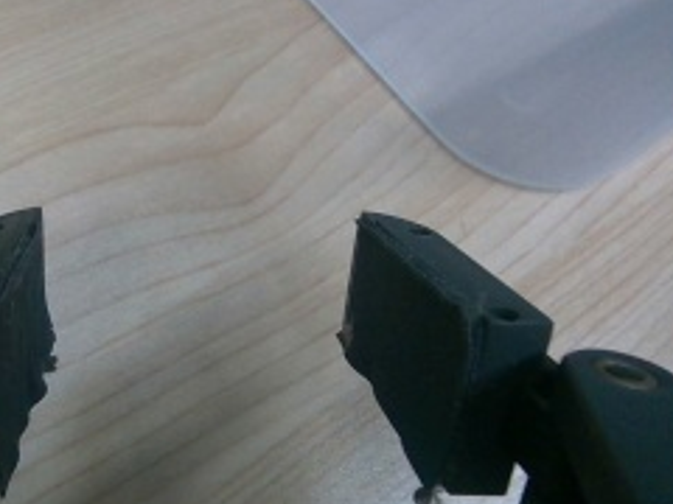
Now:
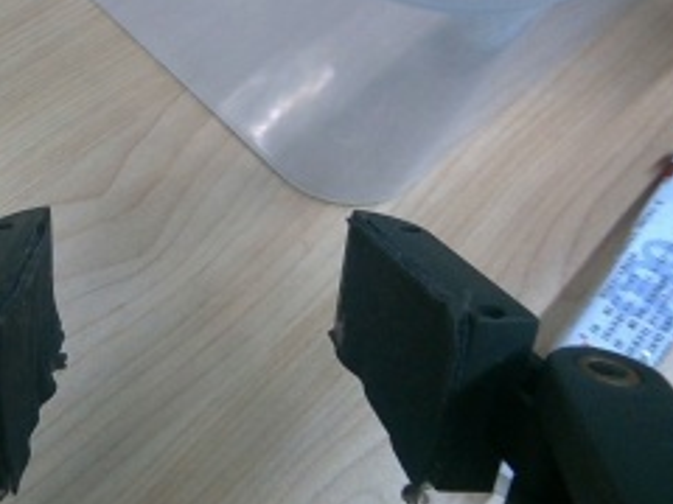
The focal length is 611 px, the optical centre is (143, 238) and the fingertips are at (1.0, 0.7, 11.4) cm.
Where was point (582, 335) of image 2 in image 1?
out of view
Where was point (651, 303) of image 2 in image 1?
out of view
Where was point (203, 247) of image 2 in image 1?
[329, 207]
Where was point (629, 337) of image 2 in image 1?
out of view
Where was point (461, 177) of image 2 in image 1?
out of view
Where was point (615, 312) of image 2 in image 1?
out of view
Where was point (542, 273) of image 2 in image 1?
out of view
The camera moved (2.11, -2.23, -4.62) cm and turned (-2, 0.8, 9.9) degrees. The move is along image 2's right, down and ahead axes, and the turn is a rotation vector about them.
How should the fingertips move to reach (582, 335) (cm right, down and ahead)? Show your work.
In image 1: out of view, so can't triangulate
Depth by eye: about 15.9 cm
Right of the camera: about 11.6 cm
Down from the camera: about 2.6 cm
From the fingertips = (right, down, depth) - fingertips = (11.6, 2.6, 15.9) - (1.0, 0.7, 11.4) = (10.6, 1.9, 4.5) cm
Between the fingers? no
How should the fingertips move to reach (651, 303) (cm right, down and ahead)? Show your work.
In image 1: out of view, so can't triangulate
Depth by eye: about 16.1 cm
Right of the camera: about 13.6 cm
Down from the camera: about 1.7 cm
From the fingertips = (right, down, depth) - fingertips = (13.6, 1.7, 16.1) - (1.0, 0.7, 11.4) = (12.6, 1.0, 4.7) cm
Between the fingers? no
